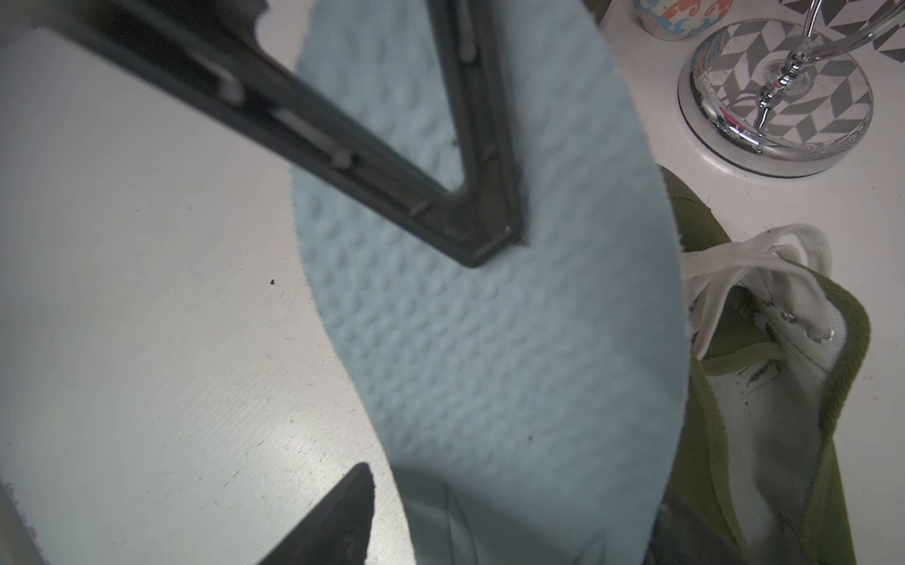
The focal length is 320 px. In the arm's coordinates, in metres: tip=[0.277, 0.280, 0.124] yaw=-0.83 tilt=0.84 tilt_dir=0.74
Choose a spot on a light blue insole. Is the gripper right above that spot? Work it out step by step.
Light blue insole: at (489, 342)
Where the gripper would land: (472, 447)
Error right in the picture ≈ 0.000 m
Error up in the picture ≈ 0.027 m
Picture right, in the arm's axes = (cos(yaw), sin(yaw)) = (cos(-0.83), sin(-0.83)) = (0.675, -0.738)
Picture up, in the arm's axes = (-sin(yaw), cos(yaw)) = (0.738, 0.675)
Move = error right × picture right + error up × picture up = 0.000 × (0.675, -0.738) + 0.027 × (0.738, 0.675) = (0.020, 0.018) m
Goal = tip + move = (0.277, 0.280) + (0.020, 0.018) = (0.297, 0.298) m
Distance to move = √(0.020² + 0.018²) = 0.027 m
Lined up (within 0.02 m)? 0.027 ≥ 0.02, so no
